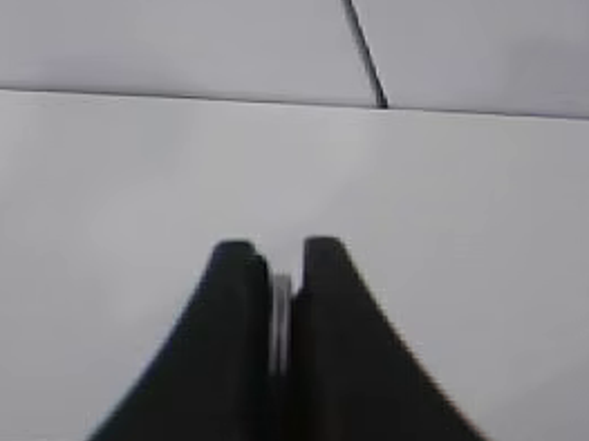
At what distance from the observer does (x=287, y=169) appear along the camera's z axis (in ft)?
1.339

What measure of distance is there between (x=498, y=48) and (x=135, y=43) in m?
0.141

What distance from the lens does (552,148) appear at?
1.238ft

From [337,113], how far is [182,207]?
0.068m

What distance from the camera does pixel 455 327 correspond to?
1.164 ft

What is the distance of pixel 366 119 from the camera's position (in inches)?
16.12

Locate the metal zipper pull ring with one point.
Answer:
[281, 316]

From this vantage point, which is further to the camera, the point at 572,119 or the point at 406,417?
the point at 572,119

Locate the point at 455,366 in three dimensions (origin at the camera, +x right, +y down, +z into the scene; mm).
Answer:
(50, 44, 348)

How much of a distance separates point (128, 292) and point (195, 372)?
1.030 ft

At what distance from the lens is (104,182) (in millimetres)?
431

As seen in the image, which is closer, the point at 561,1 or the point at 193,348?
the point at 193,348

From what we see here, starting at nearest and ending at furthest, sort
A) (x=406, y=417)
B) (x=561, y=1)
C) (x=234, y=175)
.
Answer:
(x=406, y=417) → (x=561, y=1) → (x=234, y=175)

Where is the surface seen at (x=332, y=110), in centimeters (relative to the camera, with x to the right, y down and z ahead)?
(1.5, -4.2, 41.6)

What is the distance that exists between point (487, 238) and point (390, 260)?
3.3cm

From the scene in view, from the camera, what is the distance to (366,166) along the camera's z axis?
0.398m

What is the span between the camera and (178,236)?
1.336 ft

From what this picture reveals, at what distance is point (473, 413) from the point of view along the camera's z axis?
1.112 ft
